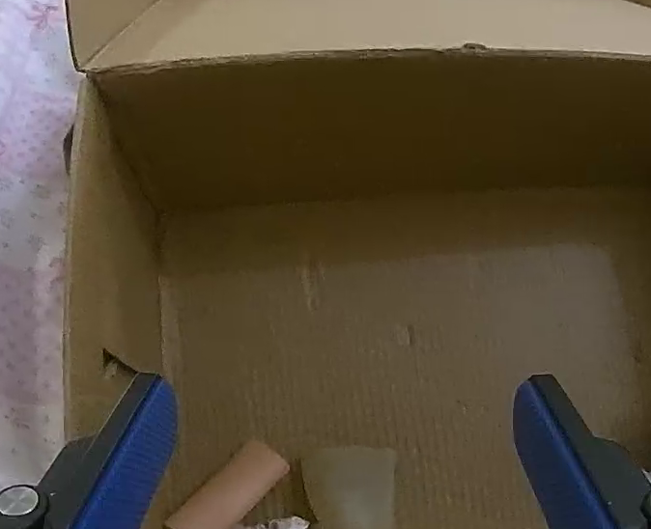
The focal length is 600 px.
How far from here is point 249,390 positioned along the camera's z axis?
9.52 inches

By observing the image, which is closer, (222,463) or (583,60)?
(583,60)

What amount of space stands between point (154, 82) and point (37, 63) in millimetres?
230

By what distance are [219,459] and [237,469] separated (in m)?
0.015

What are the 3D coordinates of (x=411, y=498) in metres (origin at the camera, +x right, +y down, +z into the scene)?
(0.034, 0.095, 0.225)

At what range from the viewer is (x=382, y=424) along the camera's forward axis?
238mm

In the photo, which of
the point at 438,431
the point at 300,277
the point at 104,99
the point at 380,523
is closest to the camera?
the point at 104,99

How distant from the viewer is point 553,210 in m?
0.276

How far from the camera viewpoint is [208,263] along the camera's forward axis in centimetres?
26.0

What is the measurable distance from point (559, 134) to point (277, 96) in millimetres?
122

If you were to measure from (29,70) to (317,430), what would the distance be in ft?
0.942

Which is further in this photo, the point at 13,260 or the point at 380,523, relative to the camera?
the point at 13,260

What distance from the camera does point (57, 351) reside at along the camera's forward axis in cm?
26.2

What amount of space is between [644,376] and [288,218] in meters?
0.183

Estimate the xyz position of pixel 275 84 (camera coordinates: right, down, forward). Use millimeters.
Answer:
(-16, -58, 184)

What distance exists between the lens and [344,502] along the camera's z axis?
22.1cm

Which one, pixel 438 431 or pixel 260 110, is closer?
pixel 260 110

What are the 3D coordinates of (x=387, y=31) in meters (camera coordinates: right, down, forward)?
(0.021, -0.080, 0.193)

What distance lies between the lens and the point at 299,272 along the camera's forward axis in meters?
0.261

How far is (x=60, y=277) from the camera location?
0.925 ft

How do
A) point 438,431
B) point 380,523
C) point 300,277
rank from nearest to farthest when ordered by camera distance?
point 380,523 → point 438,431 → point 300,277

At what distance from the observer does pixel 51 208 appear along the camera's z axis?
0.992ft

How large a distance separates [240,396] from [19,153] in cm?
19.6
